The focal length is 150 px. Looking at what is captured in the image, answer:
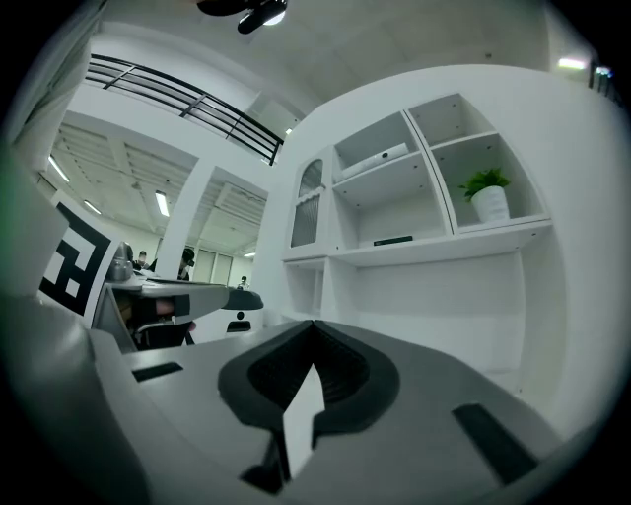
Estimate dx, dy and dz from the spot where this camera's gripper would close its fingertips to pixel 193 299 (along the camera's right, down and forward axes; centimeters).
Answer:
(-10.0, -1.1, -0.1)

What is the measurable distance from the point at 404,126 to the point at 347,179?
1.344 ft

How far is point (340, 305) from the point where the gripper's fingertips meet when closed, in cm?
50.1

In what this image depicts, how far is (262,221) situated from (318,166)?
49.26 inches

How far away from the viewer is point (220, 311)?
2.439ft

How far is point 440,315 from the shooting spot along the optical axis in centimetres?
42.1

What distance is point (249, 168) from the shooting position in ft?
5.67

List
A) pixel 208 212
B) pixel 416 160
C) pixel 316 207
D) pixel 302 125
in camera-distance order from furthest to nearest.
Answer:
pixel 208 212 > pixel 302 125 > pixel 316 207 > pixel 416 160

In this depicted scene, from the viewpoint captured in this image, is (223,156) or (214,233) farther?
(214,233)

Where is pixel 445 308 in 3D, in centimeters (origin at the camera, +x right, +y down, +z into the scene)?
(45.8, 20.4, 41.5)

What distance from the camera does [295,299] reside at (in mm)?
740

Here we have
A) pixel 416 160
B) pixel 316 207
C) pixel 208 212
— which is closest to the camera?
pixel 416 160

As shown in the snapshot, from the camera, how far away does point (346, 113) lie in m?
1.18

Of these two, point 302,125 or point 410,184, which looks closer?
point 410,184

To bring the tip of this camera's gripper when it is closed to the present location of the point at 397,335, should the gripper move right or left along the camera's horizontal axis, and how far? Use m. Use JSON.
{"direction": "right", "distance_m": 0.328}

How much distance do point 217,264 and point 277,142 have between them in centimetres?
528.0

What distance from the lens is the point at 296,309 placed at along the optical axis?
0.73 meters

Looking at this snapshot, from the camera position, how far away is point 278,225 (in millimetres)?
1449

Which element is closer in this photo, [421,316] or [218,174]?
[421,316]

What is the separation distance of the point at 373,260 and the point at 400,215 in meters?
0.27

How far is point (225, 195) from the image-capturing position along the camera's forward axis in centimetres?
218.6

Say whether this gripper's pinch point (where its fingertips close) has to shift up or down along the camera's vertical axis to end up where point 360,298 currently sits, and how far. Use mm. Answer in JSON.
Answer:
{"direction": "down", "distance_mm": 167}

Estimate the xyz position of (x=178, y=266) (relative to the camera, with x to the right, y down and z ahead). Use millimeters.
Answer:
(-1326, 153, 1134)

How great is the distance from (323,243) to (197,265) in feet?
21.24

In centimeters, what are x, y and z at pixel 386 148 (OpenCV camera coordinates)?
(37.4, -54.6, 66.0)

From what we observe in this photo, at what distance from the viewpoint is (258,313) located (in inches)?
36.73

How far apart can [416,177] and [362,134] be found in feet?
1.21
